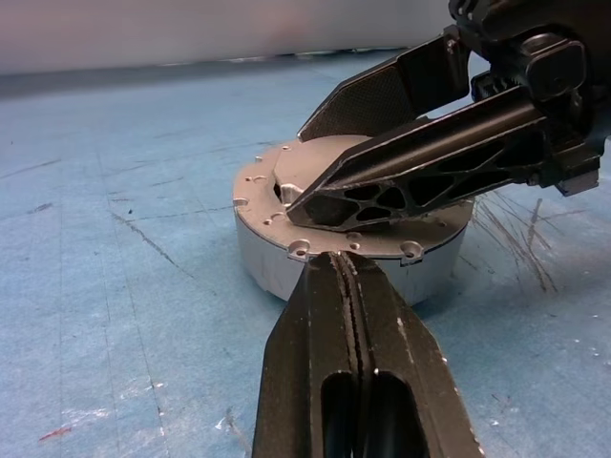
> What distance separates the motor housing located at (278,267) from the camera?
Estimated at 0.129 m.
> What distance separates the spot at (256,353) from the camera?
Estimated at 0.128 m.
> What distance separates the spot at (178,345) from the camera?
Estimated at 0.130 m.
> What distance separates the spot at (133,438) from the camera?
Estimated at 0.103 m.
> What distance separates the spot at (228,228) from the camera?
Estimated at 0.192 m.
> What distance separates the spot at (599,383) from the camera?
Estimated at 0.118 m.
